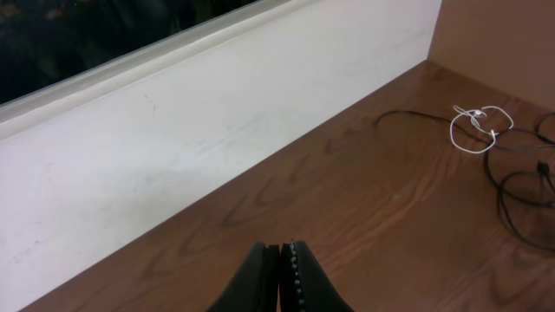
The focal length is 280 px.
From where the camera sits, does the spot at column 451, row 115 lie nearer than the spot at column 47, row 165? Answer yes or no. No
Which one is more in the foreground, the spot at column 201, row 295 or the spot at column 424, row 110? The spot at column 201, row 295
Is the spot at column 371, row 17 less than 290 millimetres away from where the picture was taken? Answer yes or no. No
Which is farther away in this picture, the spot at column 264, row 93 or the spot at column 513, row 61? The spot at column 513, row 61
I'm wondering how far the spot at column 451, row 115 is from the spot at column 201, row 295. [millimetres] ~810 millimetres
